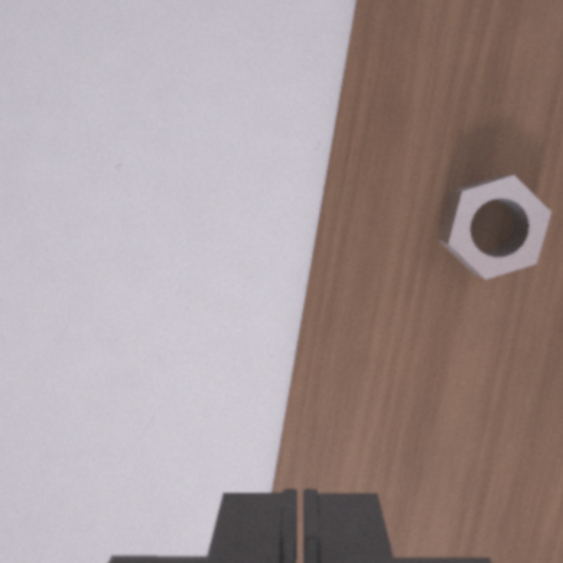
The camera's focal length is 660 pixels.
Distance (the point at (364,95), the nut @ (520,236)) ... 3.0 inches
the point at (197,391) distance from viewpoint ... 10.1 inches
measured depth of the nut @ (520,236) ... 9.2 inches
